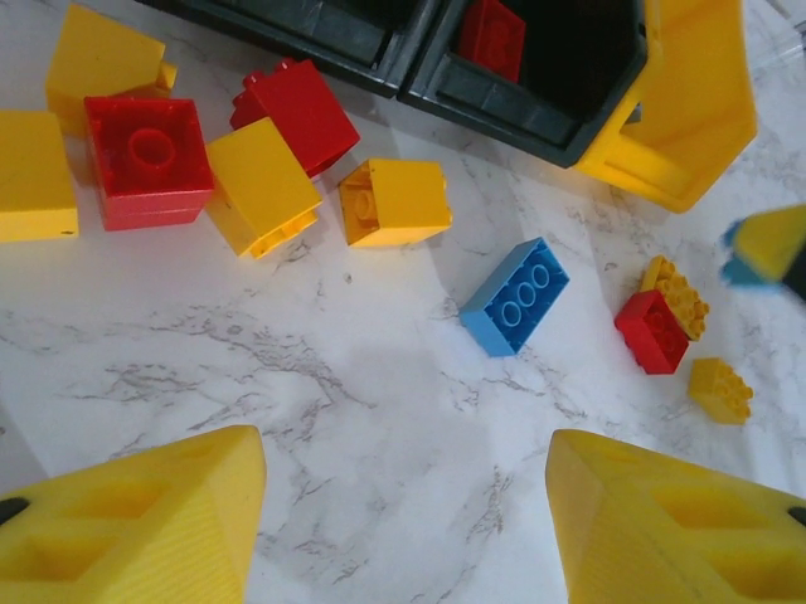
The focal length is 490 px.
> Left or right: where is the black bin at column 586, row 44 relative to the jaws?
Right
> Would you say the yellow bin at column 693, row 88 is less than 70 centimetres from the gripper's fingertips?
Yep
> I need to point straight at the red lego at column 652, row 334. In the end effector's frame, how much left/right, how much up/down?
Right 0.159 metres / down 0.104 metres
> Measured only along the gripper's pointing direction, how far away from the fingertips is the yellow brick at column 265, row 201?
0.108 metres
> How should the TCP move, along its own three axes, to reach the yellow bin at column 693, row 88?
Right 0.200 metres / up 0.033 metres / forward 0.310 metres
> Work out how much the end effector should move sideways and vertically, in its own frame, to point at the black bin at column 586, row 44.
Right 0.100 metres / up 0.062 metres
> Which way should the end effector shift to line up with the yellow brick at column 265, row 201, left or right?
Left
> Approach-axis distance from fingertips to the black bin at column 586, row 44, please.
0.248 metres
